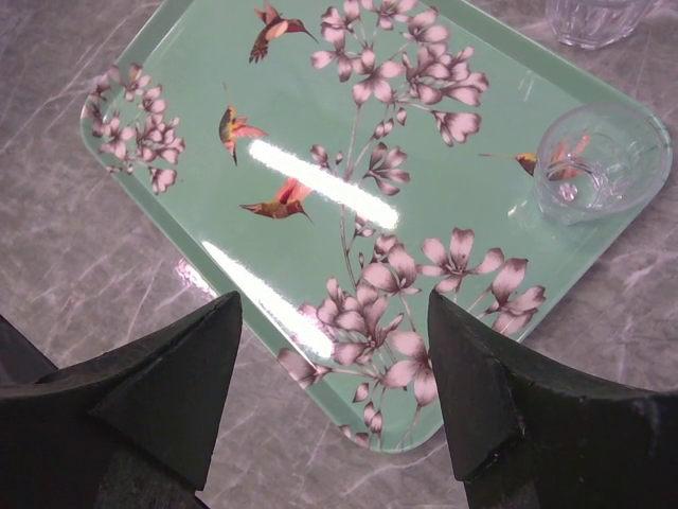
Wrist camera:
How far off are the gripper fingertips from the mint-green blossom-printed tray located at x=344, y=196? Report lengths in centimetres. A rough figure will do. 20 centimetres
